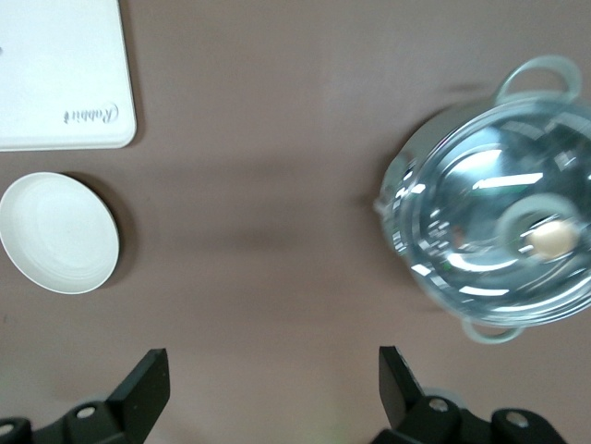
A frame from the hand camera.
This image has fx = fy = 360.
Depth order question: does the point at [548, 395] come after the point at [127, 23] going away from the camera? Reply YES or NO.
YES.

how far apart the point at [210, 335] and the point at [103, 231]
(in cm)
24.1 cm.

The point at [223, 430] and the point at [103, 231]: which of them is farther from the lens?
The point at [223, 430].

